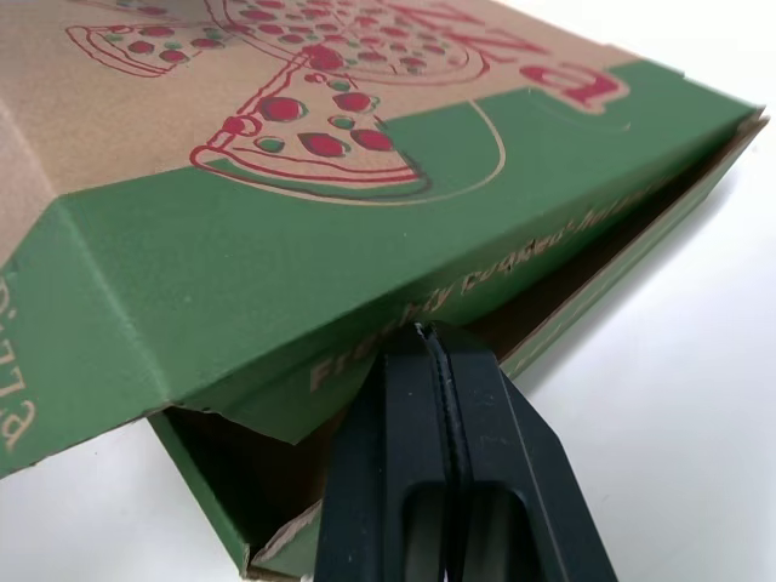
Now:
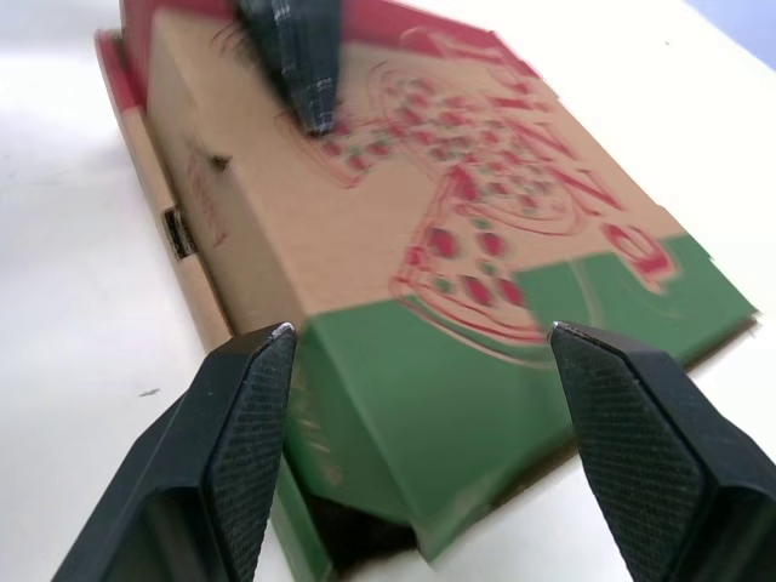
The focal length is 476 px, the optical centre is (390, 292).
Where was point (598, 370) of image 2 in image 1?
on the gripper
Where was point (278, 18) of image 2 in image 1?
out of view
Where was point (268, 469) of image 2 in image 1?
on the gripper
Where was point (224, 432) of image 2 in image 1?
on the gripper
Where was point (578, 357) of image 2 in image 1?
on the gripper
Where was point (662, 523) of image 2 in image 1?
on the gripper
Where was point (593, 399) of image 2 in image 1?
on the gripper
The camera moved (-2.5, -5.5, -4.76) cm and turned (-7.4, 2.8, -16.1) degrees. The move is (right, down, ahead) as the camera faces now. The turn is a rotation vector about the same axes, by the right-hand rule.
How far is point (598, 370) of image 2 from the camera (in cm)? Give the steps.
In image 1: it moves with the camera, so can't triangulate
Estimated depth ≈ 8.3 cm
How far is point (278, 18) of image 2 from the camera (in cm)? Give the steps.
In image 1: out of view, so can't triangulate
Estimated depth ≈ 13.0 cm
